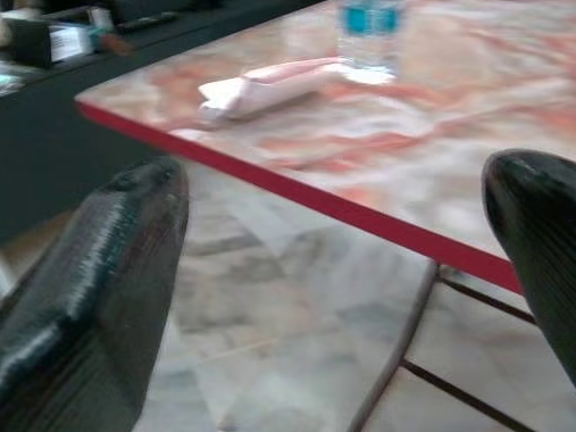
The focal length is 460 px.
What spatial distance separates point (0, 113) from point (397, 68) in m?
0.863

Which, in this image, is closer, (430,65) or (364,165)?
(364,165)

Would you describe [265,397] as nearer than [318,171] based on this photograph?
No

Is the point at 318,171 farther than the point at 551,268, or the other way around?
the point at 318,171

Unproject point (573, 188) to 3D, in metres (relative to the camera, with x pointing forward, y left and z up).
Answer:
(0.071, -0.045, 0.004)

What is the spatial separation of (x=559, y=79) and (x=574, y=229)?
0.375 m

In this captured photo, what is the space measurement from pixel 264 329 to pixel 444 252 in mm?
888

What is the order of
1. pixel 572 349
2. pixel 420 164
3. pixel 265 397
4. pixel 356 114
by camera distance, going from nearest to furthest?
pixel 572 349, pixel 420 164, pixel 356 114, pixel 265 397

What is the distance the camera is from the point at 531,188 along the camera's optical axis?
3.15 inches

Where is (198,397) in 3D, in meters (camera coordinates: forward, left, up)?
(0.954, 0.183, -0.369)

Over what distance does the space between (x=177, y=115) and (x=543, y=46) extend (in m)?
0.359

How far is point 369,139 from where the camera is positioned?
314 mm

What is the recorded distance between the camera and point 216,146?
0.328 metres

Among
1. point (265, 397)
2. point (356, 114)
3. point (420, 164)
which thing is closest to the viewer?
point (420, 164)

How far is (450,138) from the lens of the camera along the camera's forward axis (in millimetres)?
307

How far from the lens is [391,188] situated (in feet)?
0.874

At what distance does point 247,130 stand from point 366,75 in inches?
5.32

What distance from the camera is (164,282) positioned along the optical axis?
0.263 ft

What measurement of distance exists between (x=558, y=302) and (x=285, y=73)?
1.051ft

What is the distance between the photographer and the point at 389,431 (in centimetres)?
86.2

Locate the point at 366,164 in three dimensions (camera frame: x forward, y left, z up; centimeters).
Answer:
(28.9, -4.9, 3.3)

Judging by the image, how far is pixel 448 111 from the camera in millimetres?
339

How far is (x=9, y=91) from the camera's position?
909 mm
